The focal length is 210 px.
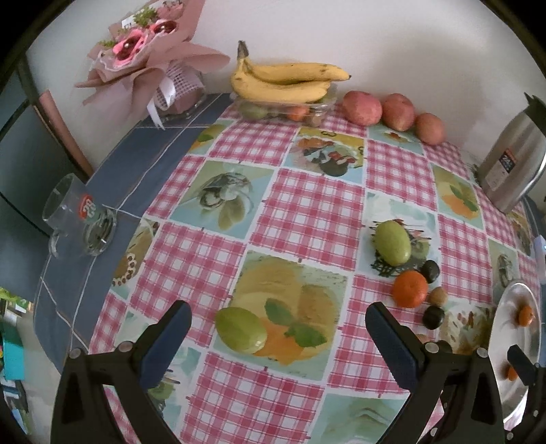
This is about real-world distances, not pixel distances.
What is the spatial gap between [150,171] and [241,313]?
0.294 m

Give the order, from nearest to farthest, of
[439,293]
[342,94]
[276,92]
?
1. [439,293]
2. [276,92]
3. [342,94]

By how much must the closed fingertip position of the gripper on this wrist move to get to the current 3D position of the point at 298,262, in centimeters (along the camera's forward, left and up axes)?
(9.0, -2.3, 1.2)

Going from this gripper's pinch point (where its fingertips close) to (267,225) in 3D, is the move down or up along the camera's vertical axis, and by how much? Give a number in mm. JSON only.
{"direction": "up", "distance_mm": 51}

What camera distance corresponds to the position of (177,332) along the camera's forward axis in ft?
0.280

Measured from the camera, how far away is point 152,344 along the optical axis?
0.210ft

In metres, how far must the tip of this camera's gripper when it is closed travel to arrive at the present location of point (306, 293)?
0.084

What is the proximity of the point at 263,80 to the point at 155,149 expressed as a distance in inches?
9.58

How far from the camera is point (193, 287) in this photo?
0.699 feet

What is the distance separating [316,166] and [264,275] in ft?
0.552

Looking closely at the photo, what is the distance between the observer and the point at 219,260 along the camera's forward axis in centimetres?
22.6

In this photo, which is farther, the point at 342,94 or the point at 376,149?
the point at 342,94

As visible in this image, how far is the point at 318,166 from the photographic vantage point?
0.915 ft

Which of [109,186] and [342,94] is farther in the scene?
[342,94]

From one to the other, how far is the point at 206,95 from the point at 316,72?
0.303 meters

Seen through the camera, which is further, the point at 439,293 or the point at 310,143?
the point at 310,143

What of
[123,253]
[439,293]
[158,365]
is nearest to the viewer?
[158,365]

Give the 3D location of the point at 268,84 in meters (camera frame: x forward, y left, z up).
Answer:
(0.301, 0.015, 0.281)

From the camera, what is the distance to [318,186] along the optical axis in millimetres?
265

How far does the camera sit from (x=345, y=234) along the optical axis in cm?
23.3

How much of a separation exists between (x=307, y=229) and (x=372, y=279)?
0.305 ft

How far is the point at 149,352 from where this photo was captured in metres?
0.060

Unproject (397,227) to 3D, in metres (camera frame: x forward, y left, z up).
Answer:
(0.196, -0.127, 0.013)

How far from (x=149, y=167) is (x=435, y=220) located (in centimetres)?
46.9

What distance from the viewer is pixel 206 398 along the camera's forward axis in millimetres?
158

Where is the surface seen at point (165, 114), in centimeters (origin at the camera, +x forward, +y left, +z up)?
(37.1, 25.6, 28.9)

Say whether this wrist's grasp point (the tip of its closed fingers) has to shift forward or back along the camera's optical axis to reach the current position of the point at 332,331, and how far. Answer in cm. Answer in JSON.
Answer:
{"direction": "forward", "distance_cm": 5.7}
